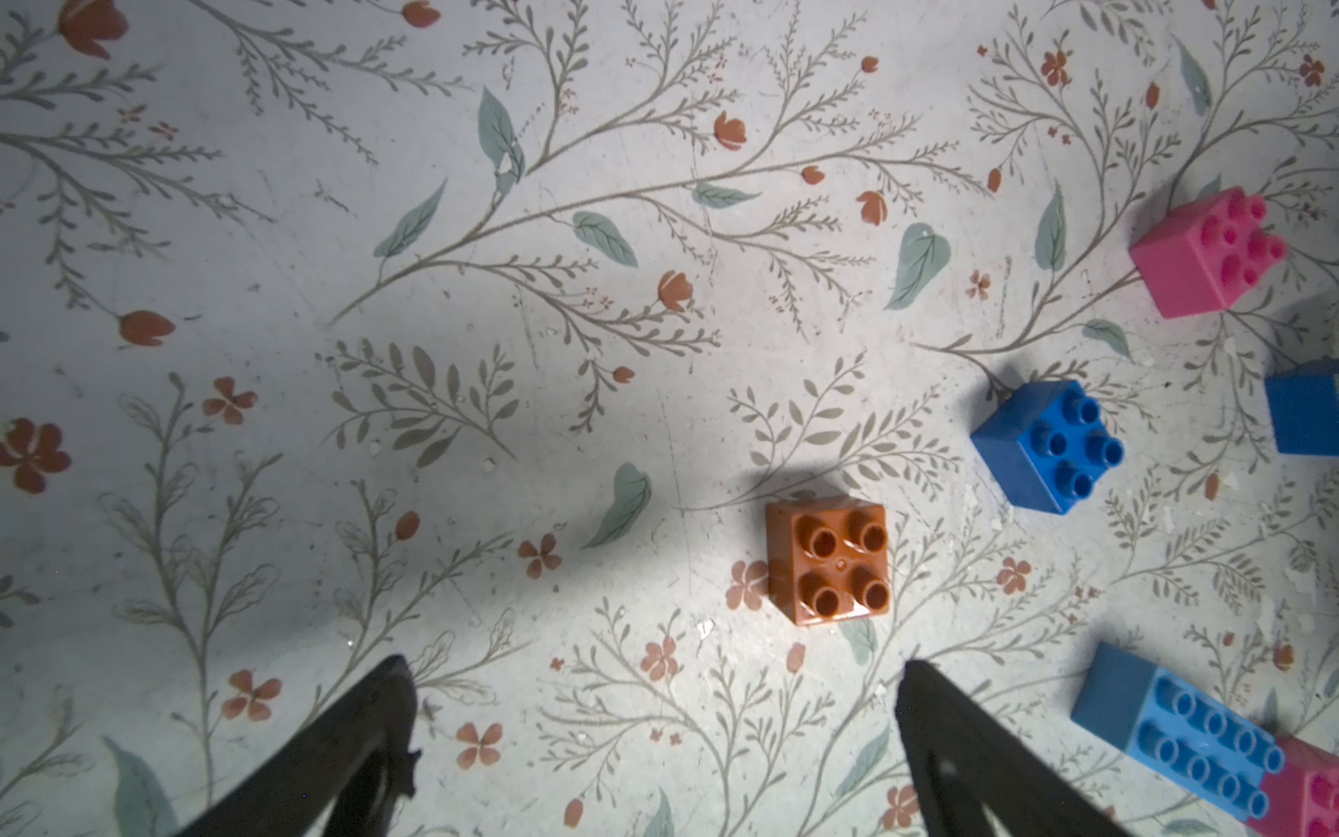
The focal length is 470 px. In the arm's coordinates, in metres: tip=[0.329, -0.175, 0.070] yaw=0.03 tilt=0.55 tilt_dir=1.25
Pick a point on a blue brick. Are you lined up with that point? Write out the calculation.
Blue brick: pixel (1141, 707)
Spot straight below the gripper: (636, 597)
Offset right in the picture ≈ 0.178 m
Offset up in the picture ≈ -0.044 m
Picture right, in the arm's axes = (cos(yaw), sin(yaw)) = (cos(0.03), sin(0.03)) = (1.000, 0.030)
Picture up, in the arm's axes = (-sin(yaw), cos(yaw)) = (-0.030, 1.000)
Move = offset right × picture right + offset up × picture up = 0.178 × (1.000, 0.030) + (-0.044) × (-0.030, 1.000) = (0.179, -0.039) m
New position = tip + move = (0.329, -0.175) + (0.179, -0.039) = (0.508, -0.214) m
Distance to move = √(0.179² + (-0.039)²) = 0.183 m
Lined up (within 0.02 m)? 0.183 ≥ 0.02, so no
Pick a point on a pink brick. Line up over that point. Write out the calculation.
Pink brick: pixel (1206, 254)
Spot straight below the gripper: (636, 597)
Offset right in the picture ≈ 0.205 m
Offset up in the picture ≈ 0.108 m
Picture right, in the arm's axes = (cos(yaw), sin(yaw)) = (cos(0.03), sin(0.03)) = (1.000, 0.030)
Picture up, in the arm's axes = (-sin(yaw), cos(yaw)) = (-0.030, 1.000)
Move = offset right × picture right + offset up × picture up = 0.205 × (1.000, 0.030) + 0.108 × (-0.030, 1.000) = (0.202, 0.114) m
New position = tip + move = (0.329, -0.175) + (0.202, 0.114) = (0.531, -0.061) m
Distance to move = √(0.202² + 0.114²) = 0.232 m
Lined up before the move (within 0.02 m)? 0.232 ≥ 0.02, so no
